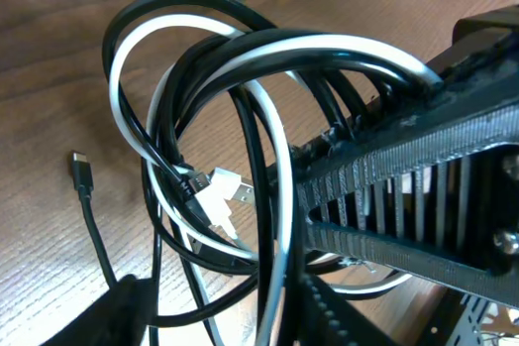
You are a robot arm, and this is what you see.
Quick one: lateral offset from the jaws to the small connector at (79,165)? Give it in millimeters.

left by 84 mm

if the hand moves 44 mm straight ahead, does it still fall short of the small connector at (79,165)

yes

